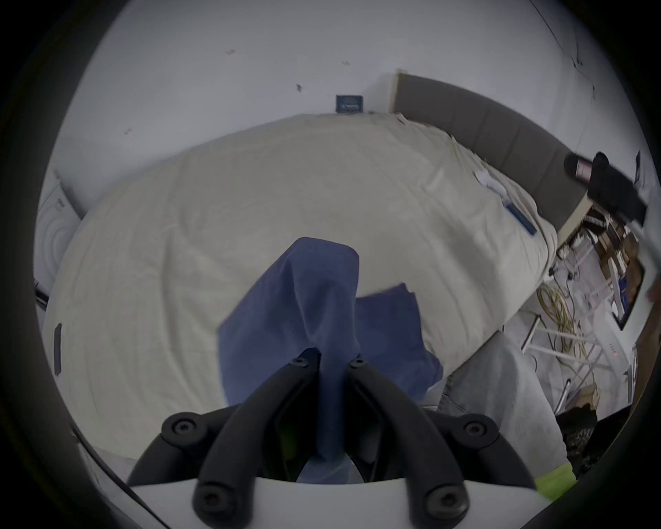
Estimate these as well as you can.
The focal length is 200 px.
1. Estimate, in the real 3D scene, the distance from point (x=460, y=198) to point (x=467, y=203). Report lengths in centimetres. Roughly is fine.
About 2 cm apart.
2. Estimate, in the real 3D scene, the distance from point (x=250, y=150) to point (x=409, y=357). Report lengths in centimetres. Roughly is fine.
About 73 cm apart.
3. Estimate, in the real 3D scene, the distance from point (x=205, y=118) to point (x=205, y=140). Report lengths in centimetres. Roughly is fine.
About 13 cm apart.
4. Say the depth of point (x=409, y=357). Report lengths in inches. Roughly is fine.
Around 9 in.
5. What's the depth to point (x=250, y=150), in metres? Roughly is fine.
Maybe 0.57 m.
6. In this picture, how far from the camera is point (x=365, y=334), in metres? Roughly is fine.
The depth is 0.24 m.
